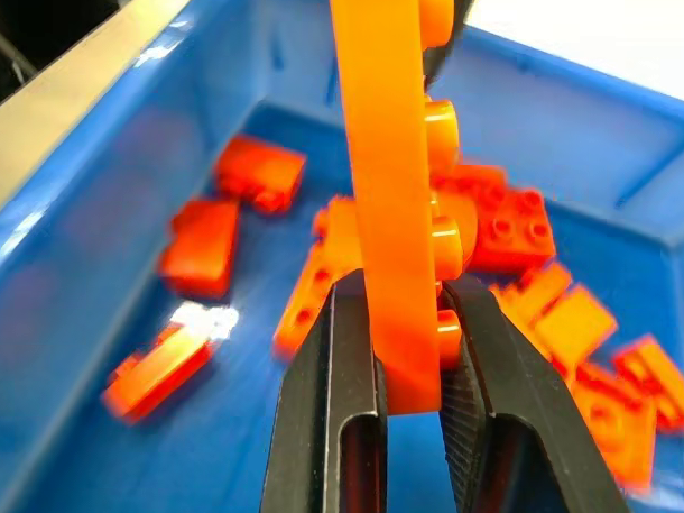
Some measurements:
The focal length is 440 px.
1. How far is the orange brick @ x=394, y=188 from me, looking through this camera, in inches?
2.4 in
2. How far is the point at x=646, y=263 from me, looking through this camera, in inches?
8.4 in
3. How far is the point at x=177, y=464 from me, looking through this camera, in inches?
5.1 in
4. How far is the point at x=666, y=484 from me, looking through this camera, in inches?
6.1 in
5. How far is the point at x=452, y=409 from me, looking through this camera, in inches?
2.7 in
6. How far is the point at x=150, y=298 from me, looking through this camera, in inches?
6.1 in
